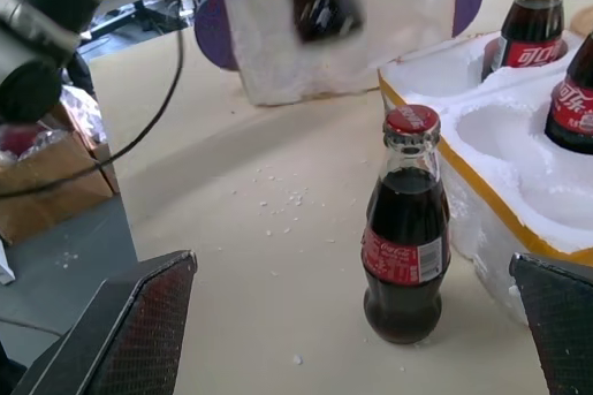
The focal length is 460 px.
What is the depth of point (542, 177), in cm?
32.6
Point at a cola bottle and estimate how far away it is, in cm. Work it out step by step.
Location: (530, 43)
Edge pixels: (510, 10), (564, 28)
Apparent size = √((564 − 510)² + (28 − 10)²) = 57 px
Physical size ≈ 4.8 cm
Distance from the camera = focal length × physical size ÷ apparent size = 460 × 4.8 ÷ 57 = 38.7 cm
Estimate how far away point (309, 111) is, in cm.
56.5
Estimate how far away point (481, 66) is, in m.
0.420
